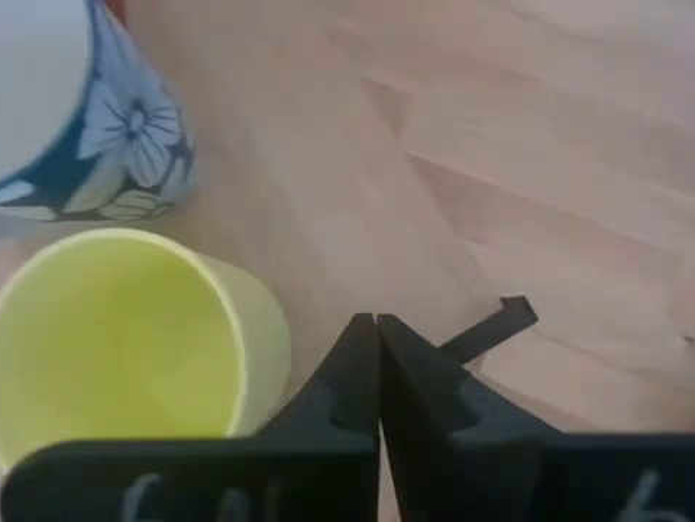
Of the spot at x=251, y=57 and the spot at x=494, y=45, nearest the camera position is the spot at x=251, y=57.
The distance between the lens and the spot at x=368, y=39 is 392 mm.
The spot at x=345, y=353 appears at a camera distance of 83 mm.
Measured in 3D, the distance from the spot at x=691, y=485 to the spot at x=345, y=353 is 54 mm.
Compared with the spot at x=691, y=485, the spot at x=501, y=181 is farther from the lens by 333 mm.
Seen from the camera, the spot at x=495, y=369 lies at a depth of 355 mm.
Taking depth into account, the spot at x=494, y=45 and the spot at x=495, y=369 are 258 mm apart.
